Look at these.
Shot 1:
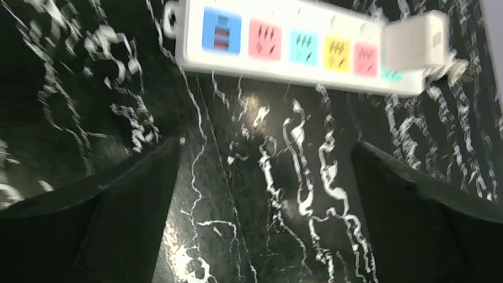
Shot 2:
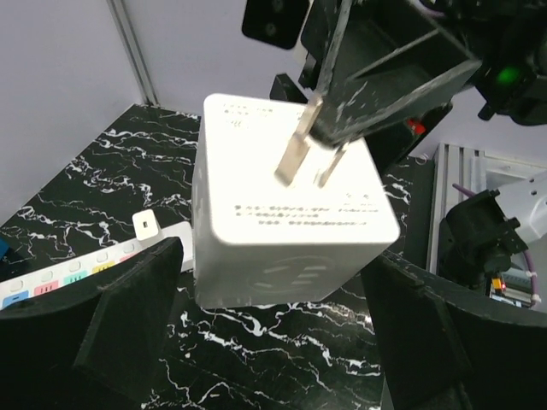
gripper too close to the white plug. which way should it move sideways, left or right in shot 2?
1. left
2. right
2
